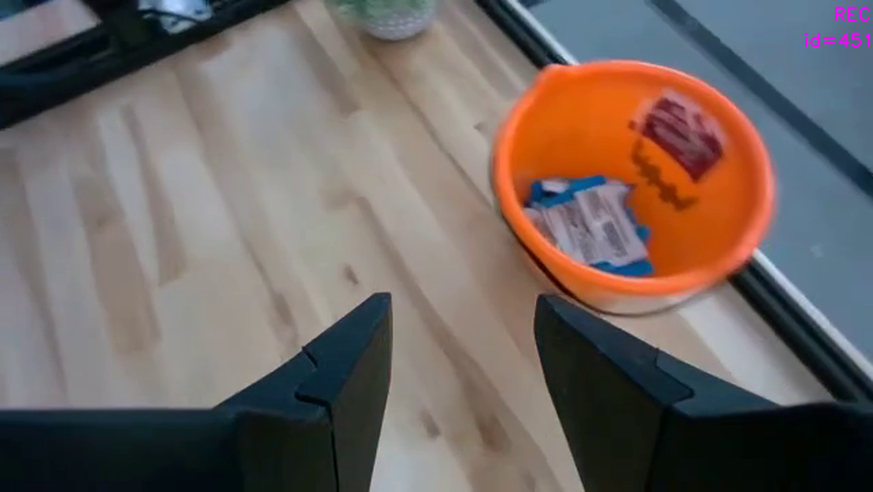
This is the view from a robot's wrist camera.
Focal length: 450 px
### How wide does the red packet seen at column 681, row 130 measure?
That'd be about 3.8 cm.

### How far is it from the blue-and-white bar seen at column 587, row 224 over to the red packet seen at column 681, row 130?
It comes to 9.5 cm.

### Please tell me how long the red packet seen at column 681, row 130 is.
It comes to about 6.0 cm.

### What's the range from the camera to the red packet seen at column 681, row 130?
Around 31.8 cm.

